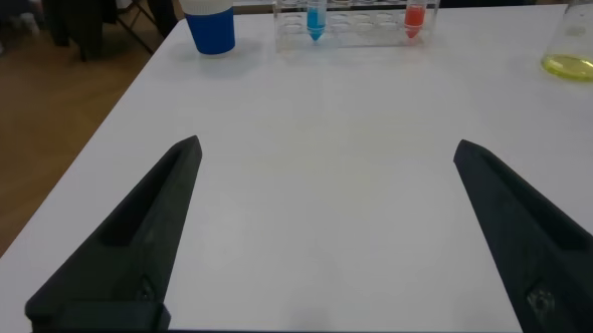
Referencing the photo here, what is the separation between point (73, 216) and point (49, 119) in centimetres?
177.0

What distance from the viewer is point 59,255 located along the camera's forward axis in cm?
25.9

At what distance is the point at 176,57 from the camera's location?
501 mm

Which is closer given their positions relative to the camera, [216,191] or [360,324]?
[360,324]

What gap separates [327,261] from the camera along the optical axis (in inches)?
9.69

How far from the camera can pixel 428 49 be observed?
0.49 m

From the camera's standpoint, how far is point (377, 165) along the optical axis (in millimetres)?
316

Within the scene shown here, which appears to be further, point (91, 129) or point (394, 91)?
point (91, 129)

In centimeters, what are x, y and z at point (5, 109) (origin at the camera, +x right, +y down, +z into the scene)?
(-157.8, -30.8, 175.4)

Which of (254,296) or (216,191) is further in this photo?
(216,191)

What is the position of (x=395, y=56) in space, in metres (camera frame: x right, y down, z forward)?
(0.148, -0.164, 0.478)

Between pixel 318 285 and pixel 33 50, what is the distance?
2.94 m

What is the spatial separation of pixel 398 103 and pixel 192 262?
0.946 ft

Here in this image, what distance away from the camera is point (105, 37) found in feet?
7.92

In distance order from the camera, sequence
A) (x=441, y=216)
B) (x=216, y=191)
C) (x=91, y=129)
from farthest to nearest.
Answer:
(x=91, y=129) → (x=216, y=191) → (x=441, y=216)

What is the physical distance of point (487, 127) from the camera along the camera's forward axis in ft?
1.15

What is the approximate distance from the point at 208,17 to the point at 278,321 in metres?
0.40

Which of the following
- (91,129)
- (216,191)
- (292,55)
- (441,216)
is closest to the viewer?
(441,216)

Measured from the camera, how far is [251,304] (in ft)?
0.74

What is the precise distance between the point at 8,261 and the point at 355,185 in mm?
290

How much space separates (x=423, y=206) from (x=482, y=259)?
60 millimetres

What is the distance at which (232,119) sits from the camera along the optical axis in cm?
38.0

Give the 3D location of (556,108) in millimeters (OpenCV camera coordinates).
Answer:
(304, -68, 372)
